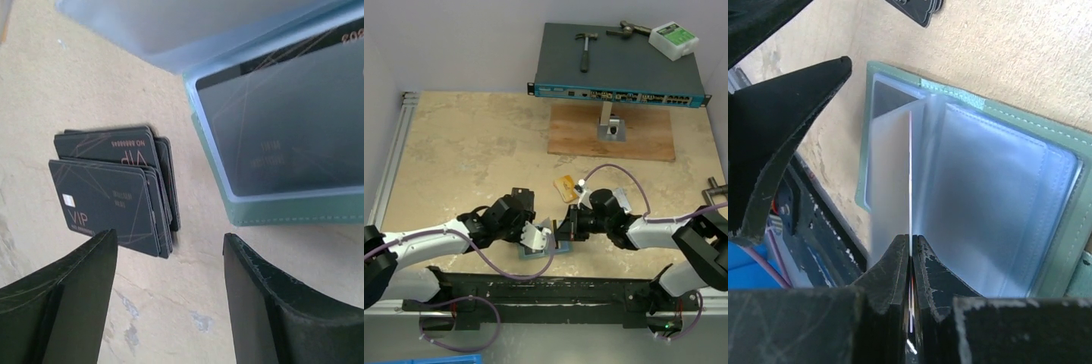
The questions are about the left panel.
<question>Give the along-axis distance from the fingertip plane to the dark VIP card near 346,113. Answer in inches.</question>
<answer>0.3 inches</answer>
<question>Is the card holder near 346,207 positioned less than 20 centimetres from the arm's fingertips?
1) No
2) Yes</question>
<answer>2) Yes</answer>
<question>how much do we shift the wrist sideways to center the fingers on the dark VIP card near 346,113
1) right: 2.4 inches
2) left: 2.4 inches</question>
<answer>1) right: 2.4 inches</answer>
